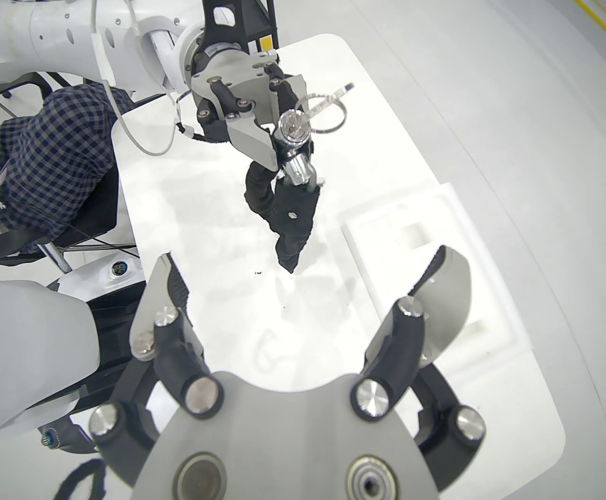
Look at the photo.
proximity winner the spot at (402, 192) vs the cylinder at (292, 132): The cylinder at (292, 132).
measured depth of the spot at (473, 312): 35.6cm.
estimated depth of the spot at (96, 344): 39.7cm.
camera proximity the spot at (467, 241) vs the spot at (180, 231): The spot at (467, 241).
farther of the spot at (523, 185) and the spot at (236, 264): The spot at (523, 185).
